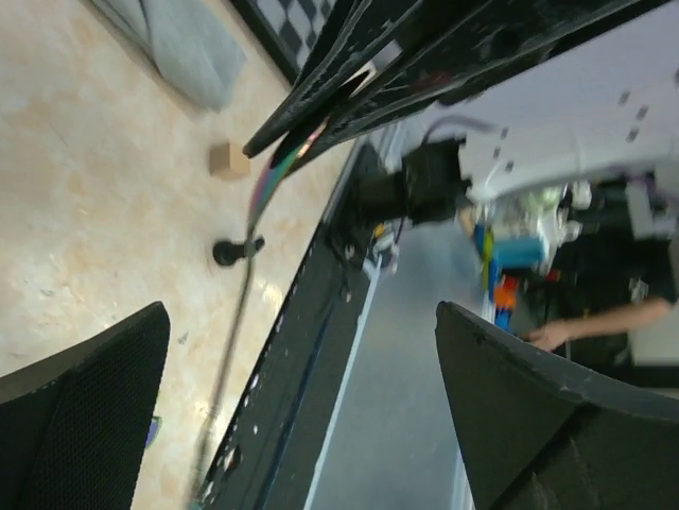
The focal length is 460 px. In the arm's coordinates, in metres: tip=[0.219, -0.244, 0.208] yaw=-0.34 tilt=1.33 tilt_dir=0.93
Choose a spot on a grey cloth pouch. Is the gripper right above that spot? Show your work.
Grey cloth pouch: at (174, 27)
Going straight down, the gripper lands at: (45, 354)
Gap right in the picture: about 0.038 m
Gap up in the picture: about 0.248 m
Picture right, in the arm's axes = (cos(yaw), sin(yaw)) = (cos(-0.34), sin(-0.34)) = (0.943, -0.333)
Picture up, in the arm's axes = (-sin(yaw), cos(yaw)) = (0.333, 0.943)
Move = gap right * picture right + gap up * picture up = 0.038 * (0.943, -0.333) + 0.248 * (0.333, 0.943) = (0.118, 0.221) m
New position = tip + move = (0.219, -0.244) + (0.118, 0.221) = (0.337, -0.023) m
Length of the move = sqrt(0.118^2 + 0.221^2) = 0.251 m
Lined up (within 0.02 m)? 0.251 >= 0.02, so no
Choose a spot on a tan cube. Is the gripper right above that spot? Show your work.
Tan cube: at (230, 165)
Going straight down, the gripper lands at: (45, 354)
Gap right in the picture: about 0.112 m
Gap up in the picture: about 0.164 m
Picture right, in the arm's axes = (cos(yaw), sin(yaw)) = (cos(-0.34), sin(-0.34)) = (0.943, -0.333)
Picture up, in the arm's axes = (-sin(yaw), cos(yaw)) = (0.333, 0.943)
Move = gap right * picture right + gap up * picture up = 0.112 * (0.943, -0.333) + 0.164 * (0.333, 0.943) = (0.160, 0.117) m
New position = tip + move = (0.219, -0.244) + (0.160, 0.117) = (0.379, -0.127) m
Length of the move = sqrt(0.160^2 + 0.117^2) = 0.198 m
Lined up (within 0.02 m)? 0.198 >= 0.02, so no
